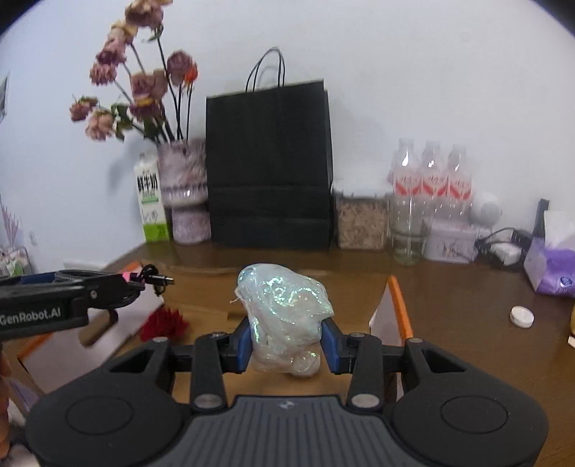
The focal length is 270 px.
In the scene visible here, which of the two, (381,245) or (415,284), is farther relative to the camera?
(381,245)

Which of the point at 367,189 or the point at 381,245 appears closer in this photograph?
the point at 367,189

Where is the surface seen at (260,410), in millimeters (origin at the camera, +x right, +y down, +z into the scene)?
(-7, 34, 54)

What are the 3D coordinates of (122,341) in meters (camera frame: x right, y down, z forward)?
(-0.201, 0.100, 0.267)

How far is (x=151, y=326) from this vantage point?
268mm

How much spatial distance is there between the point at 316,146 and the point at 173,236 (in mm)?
399

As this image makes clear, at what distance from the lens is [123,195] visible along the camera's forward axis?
727 mm

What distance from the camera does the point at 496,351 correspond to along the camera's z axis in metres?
0.227

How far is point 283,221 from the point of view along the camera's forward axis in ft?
1.701

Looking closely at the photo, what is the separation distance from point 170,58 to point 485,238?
74.4cm

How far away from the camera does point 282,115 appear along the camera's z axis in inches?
17.40

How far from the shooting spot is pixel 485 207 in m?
0.450

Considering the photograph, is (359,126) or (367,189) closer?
(367,189)

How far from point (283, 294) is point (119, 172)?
83.2 centimetres

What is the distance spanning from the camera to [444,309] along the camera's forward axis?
1.035ft

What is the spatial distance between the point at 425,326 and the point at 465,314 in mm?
72

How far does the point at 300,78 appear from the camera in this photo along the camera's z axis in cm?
49.2
